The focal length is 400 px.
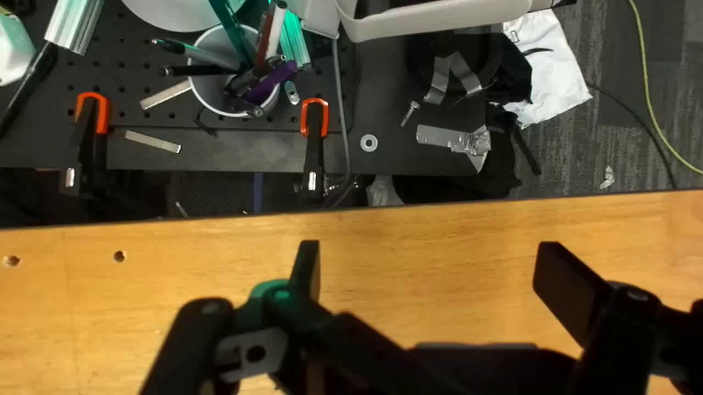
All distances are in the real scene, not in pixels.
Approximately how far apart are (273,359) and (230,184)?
1.050 metres

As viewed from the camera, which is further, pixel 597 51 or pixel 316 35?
pixel 597 51

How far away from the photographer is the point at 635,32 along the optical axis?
1.169 m

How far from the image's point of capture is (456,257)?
1.096 feet

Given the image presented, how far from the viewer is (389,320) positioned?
13.16 inches

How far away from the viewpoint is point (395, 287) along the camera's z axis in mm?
333

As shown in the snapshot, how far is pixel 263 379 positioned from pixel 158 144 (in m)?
0.262

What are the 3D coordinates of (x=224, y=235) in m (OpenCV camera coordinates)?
(-0.102, 0.029, 0.321)

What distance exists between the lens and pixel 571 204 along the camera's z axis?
337mm

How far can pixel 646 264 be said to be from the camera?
34.5 cm

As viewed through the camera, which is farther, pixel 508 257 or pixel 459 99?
pixel 459 99

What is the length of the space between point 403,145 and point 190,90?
0.231m

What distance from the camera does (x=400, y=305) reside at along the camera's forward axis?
1.096ft

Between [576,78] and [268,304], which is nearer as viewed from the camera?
[268,304]

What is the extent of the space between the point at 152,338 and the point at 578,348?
355 millimetres

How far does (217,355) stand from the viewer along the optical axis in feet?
0.299

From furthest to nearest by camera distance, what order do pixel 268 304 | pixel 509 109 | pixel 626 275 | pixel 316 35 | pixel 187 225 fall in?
pixel 509 109 > pixel 316 35 > pixel 626 275 > pixel 187 225 > pixel 268 304

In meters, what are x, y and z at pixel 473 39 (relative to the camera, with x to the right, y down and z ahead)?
(0.131, -0.176, 0.442)

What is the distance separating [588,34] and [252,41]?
1.157m

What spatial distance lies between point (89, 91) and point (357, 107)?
0.901ft

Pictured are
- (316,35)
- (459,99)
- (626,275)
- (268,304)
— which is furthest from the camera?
(459,99)

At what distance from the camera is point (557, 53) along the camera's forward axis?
1123mm

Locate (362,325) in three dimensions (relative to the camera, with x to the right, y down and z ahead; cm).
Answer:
(0.2, 2.9, 9.4)
